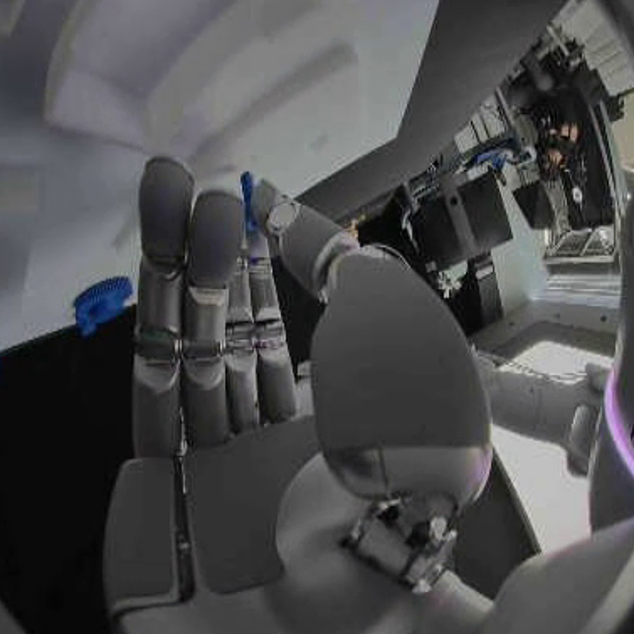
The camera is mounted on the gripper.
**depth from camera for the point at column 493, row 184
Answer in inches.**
31.8

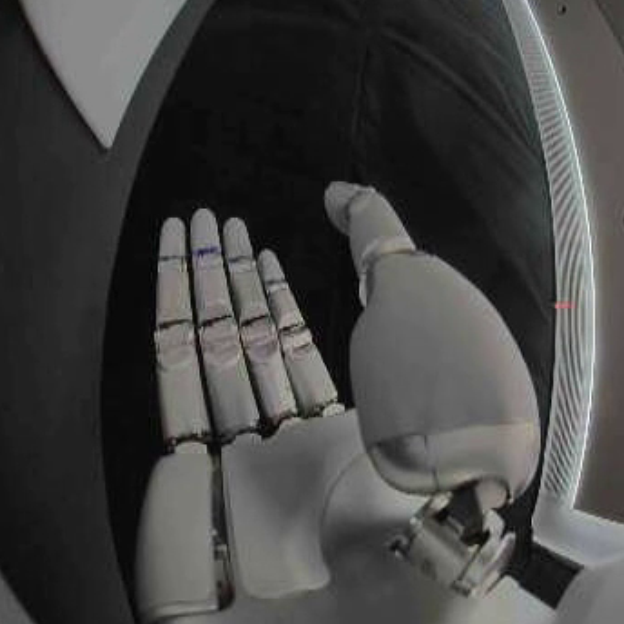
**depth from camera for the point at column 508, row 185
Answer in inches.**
33.8

